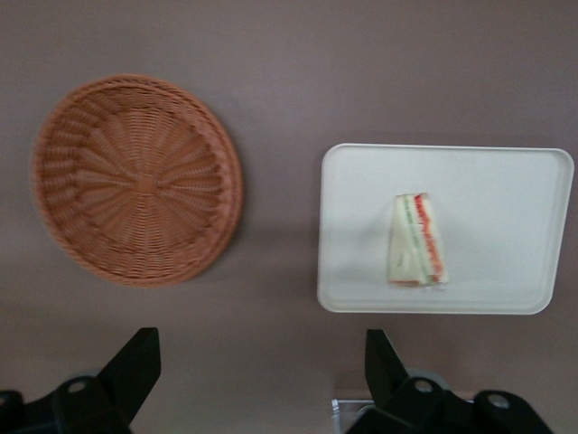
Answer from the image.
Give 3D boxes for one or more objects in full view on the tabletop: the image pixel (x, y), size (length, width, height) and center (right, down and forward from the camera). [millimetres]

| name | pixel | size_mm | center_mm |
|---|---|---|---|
| brown wicker basket | [134, 176] | [282, 281, 57] | [-209, -45, 507] |

